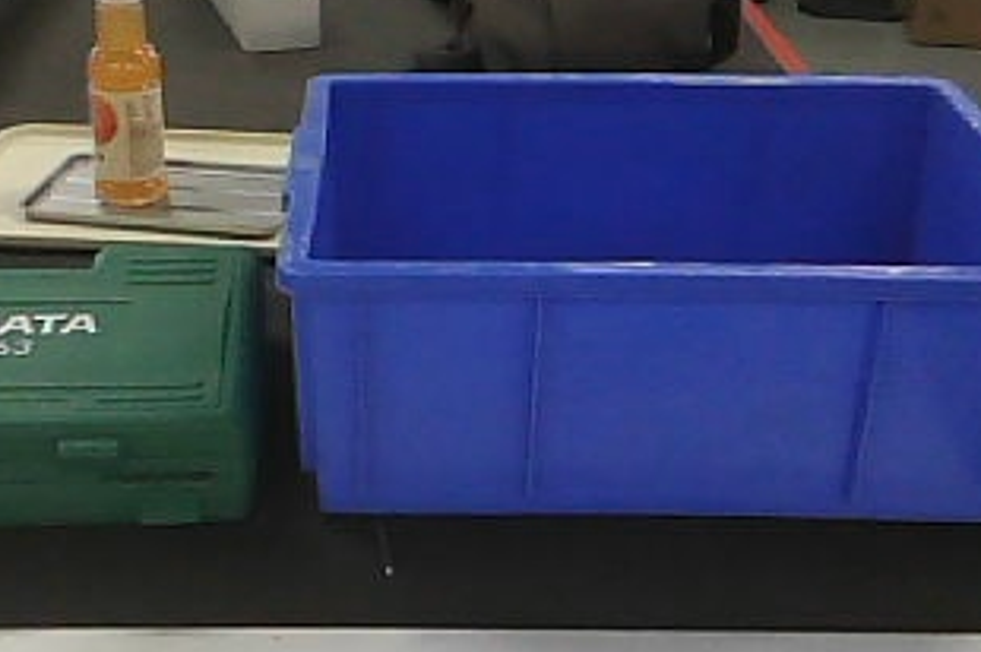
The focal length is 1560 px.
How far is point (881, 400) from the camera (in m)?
0.900
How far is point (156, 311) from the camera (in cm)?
103.8
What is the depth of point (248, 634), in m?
0.913
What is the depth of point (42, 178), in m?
1.421
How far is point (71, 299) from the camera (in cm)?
105.1
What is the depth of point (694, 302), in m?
0.859
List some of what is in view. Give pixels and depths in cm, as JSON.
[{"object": "orange juice bottle", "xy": [128, 74], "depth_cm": 132.6}, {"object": "grey metal tray", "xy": [204, 200], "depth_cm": 137.5}, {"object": "dark brown cloth bundle", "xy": [552, 11], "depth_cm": 157.2}, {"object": "large blue plastic bin", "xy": [511, 295], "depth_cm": 86.3}, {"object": "white rectangular box", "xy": [270, 4], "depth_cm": 176.5}]
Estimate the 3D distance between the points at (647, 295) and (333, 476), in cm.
22.0
